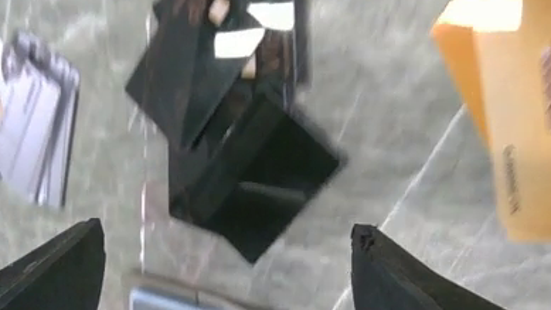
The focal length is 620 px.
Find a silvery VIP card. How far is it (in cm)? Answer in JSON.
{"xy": [24, 109], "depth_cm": 40.0}
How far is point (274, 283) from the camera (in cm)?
32.5
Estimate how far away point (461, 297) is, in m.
0.095
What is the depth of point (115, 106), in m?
0.369
